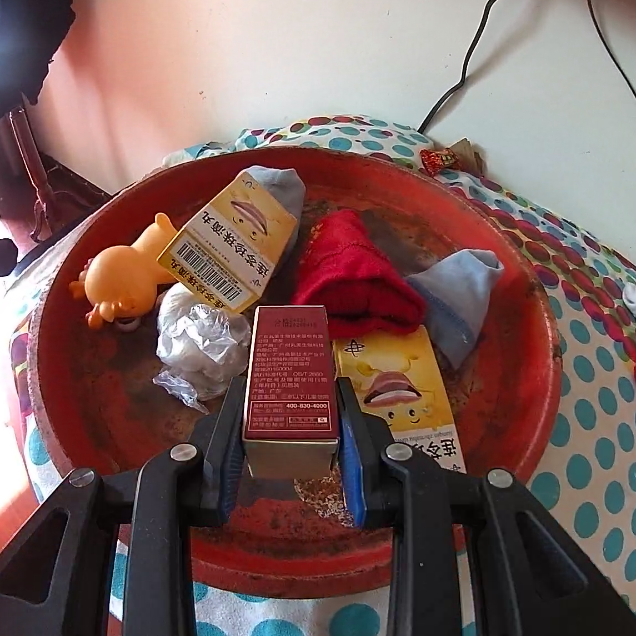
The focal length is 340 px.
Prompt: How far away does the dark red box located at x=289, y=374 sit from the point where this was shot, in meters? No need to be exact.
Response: 0.11 m.

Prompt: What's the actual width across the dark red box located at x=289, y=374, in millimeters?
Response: 28 mm.

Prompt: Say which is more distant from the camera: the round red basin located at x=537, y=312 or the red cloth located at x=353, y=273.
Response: The round red basin.

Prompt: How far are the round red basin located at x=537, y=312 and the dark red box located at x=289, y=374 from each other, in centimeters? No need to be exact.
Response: 17 cm.

